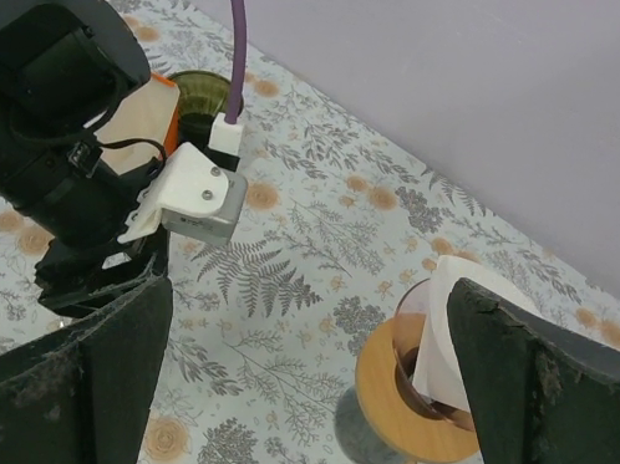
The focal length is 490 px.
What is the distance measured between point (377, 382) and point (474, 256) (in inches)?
13.54

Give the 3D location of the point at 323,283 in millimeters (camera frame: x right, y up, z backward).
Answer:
(16, -61, -587)

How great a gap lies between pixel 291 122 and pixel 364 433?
17.78 inches

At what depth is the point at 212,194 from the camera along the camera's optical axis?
0.284 meters

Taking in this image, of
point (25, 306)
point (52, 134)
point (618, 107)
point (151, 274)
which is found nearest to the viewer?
point (52, 134)

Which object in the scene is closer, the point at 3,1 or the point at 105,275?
the point at 3,1

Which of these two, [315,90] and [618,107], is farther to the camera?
[315,90]

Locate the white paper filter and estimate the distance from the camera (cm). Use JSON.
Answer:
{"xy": [436, 352], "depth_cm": 30.8}

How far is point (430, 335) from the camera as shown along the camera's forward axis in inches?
12.29

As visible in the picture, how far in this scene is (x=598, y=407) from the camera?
0.237ft

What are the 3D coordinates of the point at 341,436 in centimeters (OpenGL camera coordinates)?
(3.2, -20.5, -48.7)

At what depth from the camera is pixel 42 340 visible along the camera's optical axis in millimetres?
100

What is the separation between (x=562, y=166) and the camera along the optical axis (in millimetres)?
636

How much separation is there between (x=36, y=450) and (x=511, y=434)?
3.61 inches

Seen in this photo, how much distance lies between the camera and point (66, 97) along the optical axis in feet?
0.827

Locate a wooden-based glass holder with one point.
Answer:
(399,412)

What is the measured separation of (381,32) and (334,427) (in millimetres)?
518

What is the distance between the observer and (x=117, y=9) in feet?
2.643

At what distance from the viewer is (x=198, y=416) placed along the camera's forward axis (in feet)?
1.539
